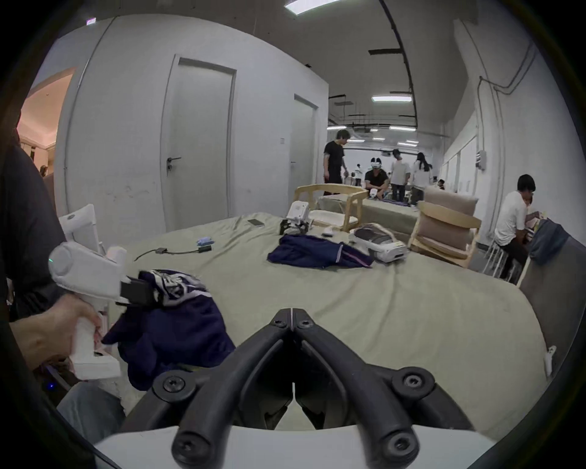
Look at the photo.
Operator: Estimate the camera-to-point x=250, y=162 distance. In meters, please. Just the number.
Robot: 2.23
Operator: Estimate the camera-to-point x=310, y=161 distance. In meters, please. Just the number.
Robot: 3.34
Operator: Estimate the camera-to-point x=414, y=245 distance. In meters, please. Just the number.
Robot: 1.20
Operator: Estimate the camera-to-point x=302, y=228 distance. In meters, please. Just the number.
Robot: 0.91
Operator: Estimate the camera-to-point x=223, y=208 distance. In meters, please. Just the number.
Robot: 2.18
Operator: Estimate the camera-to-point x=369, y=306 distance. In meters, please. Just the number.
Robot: 0.42
